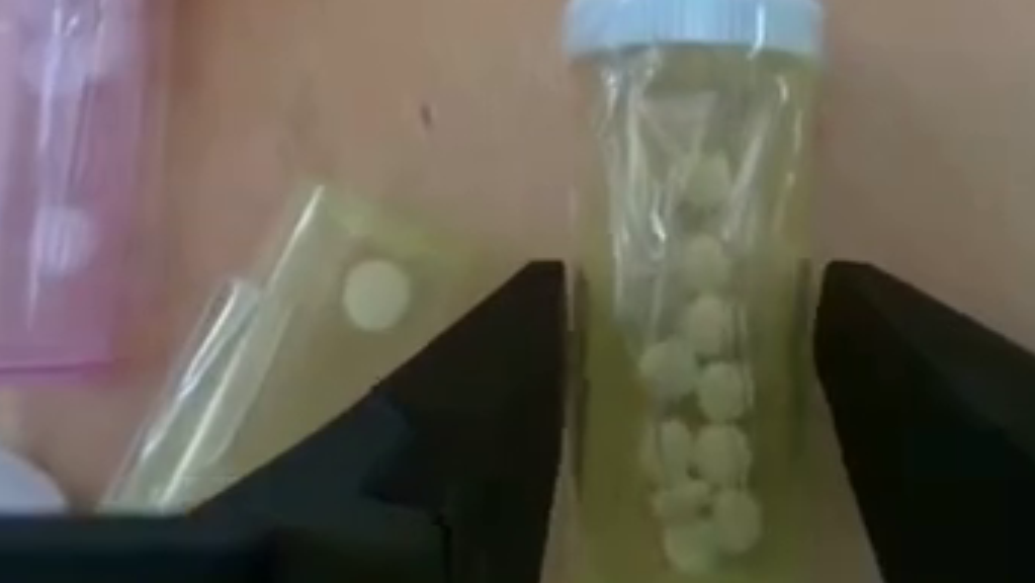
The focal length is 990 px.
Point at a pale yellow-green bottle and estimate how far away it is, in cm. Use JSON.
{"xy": [687, 211], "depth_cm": 9.9}
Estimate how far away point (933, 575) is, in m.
0.082
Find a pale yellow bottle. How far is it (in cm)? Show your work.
Location: (274, 375)
Edges: (122, 463), (418, 220)
Span in pixels = sqrt((418 - 122)**2 + (463 - 220)**2) = 383 px
True span ~ 4.7 cm
Distance = focal length * true span / span in pixels = 990 * 4.7 / 383 = 12.1 cm
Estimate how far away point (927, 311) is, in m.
0.095
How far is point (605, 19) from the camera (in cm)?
10.0
